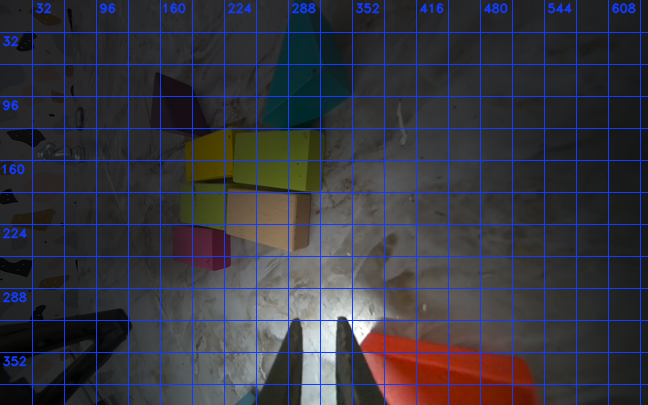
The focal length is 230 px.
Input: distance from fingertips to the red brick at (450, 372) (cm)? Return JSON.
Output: {"estimate_cm": 4.9}
